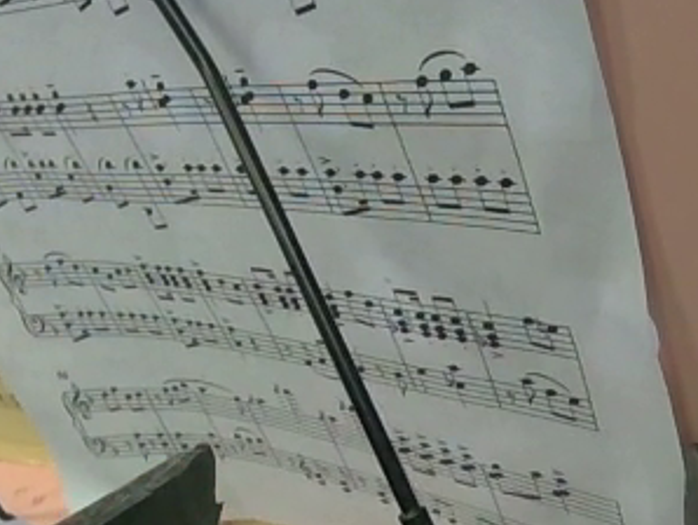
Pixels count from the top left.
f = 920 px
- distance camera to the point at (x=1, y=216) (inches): 9.0
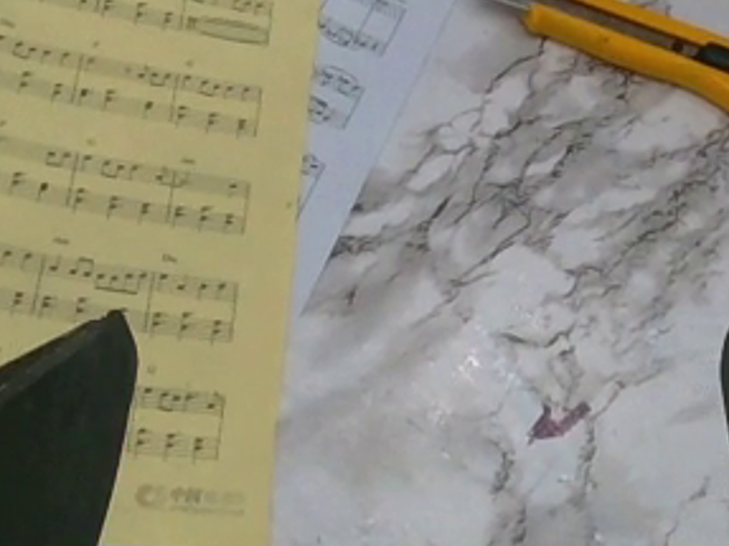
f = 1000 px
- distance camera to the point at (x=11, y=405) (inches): 4.6
